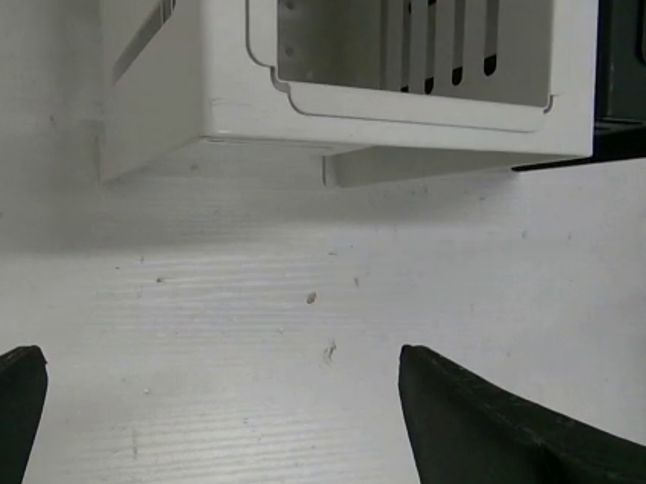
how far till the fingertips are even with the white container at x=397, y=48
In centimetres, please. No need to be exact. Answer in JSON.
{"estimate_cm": 11}
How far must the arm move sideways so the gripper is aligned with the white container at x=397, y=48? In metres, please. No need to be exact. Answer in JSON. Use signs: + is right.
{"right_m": 0.06}
